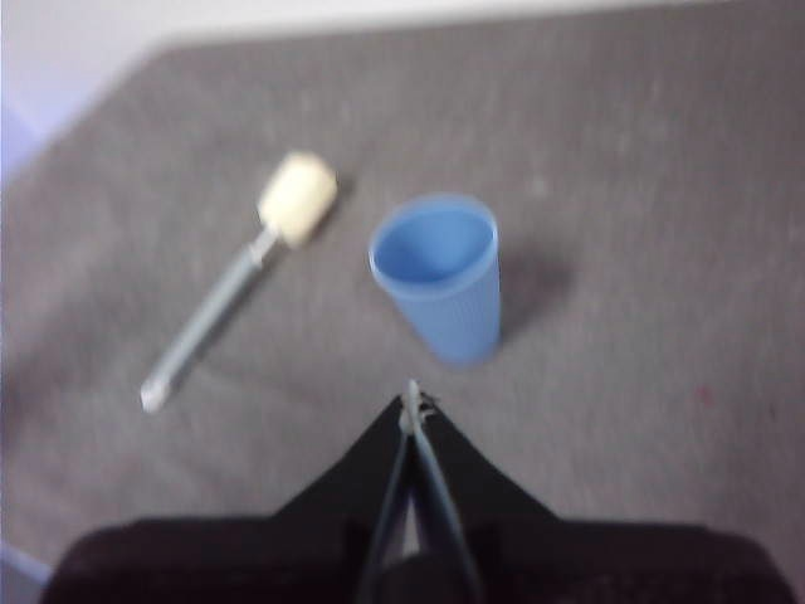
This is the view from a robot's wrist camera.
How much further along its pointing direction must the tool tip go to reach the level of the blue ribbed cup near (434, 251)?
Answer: 10.7 inches.
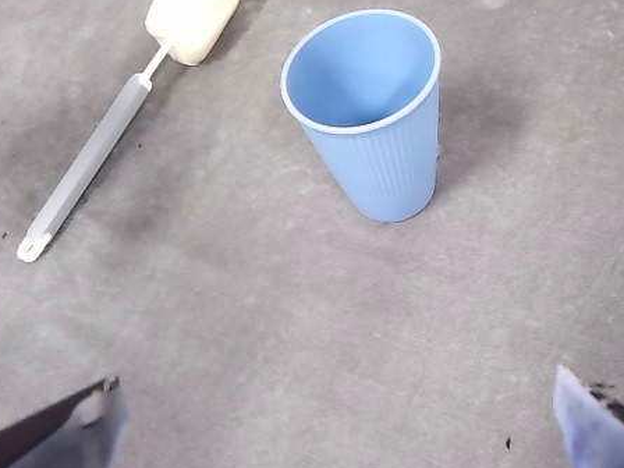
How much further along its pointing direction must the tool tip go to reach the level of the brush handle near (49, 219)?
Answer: 12.6 inches.
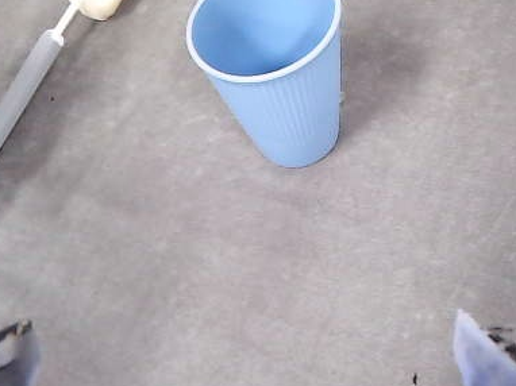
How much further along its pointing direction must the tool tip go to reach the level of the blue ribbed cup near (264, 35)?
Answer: 10.6 inches.
